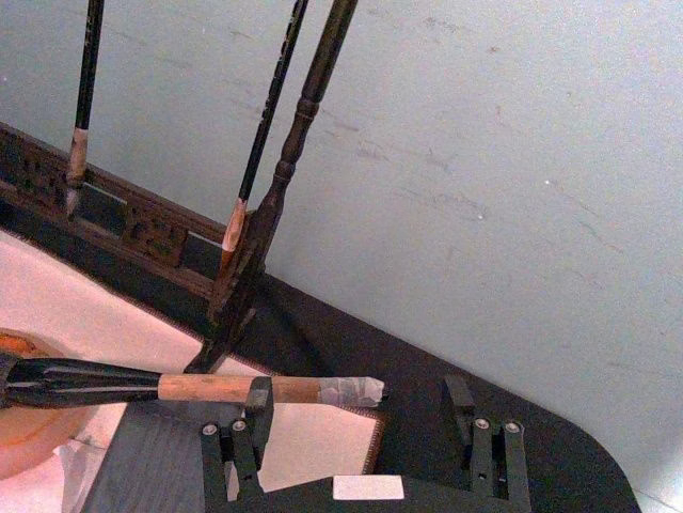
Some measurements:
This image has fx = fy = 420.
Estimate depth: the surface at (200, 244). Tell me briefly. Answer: The z-distance from the camera to the surface at (200, 244) is 43.5 cm.
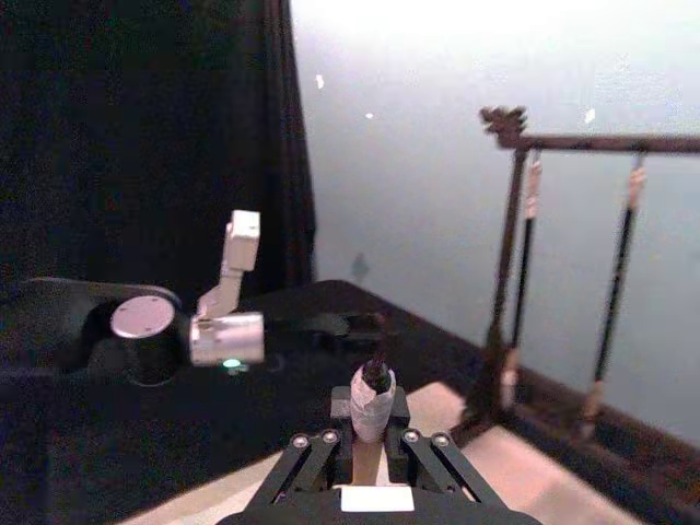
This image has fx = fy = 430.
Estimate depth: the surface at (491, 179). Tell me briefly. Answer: The z-distance from the camera to the surface at (491, 179) is 63.1 cm.
